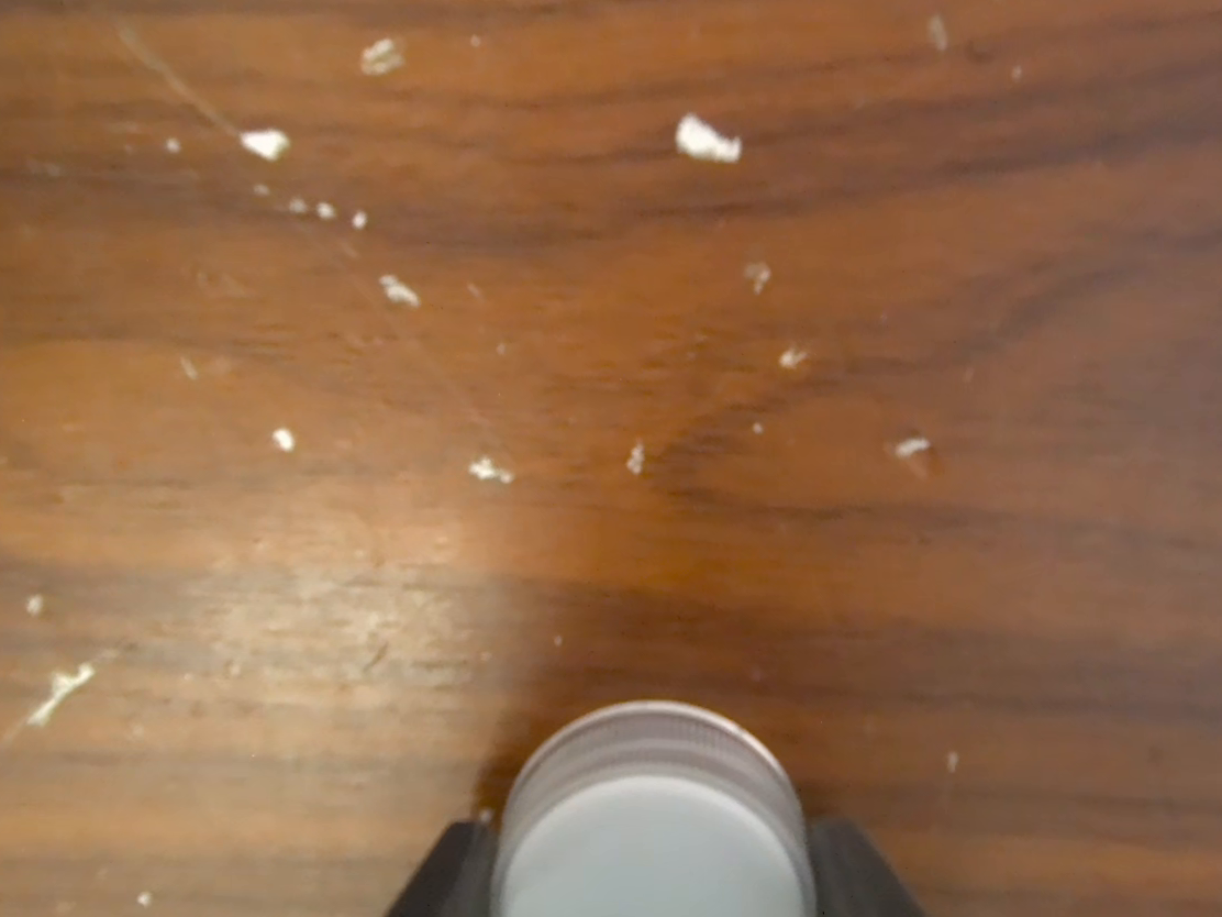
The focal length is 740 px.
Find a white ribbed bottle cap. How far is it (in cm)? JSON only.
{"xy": [653, 868], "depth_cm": 8.2}
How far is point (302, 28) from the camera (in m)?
0.087
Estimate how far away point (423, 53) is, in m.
0.087
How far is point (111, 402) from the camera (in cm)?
9.4
